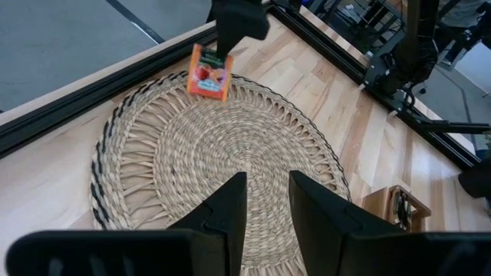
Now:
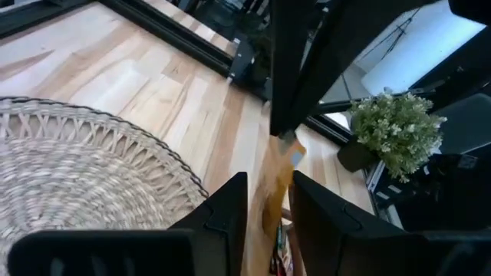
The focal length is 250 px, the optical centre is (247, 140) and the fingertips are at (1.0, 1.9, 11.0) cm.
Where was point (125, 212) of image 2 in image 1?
[291, 162]
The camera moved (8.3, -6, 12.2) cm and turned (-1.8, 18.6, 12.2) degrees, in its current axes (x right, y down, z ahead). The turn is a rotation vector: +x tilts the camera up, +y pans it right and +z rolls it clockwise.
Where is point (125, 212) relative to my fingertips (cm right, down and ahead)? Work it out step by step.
In image 1: (291, 162)
Lens distortion: small
Corrected for the turn = (291, 162) rotated by (1.8, -18.6, -12.2) degrees = (213, 153)
Parallax in x = 213 - 125 = 88 px
Pixels from centre = 213 - 247 = -34 px
Depth = (focal length * move right - pixels from centre * move ahead) / parallax = (250 * 8.3 - (-34) * 12.2) / 88 = (2075 - (-414.8)) / 88 = 2489.8 / 88 = 28.3 cm
Right of the camera ~ -14.0 cm
Down from the camera ~ 8.3 cm
From the fingertips = (right, down, depth) - fingertips = (-14.0, 8.3, 28.3) - (1.0, 1.9, 11.0) = (-15.0, 6.4, 17.3) cm
Is that point where the fingertips would close? no
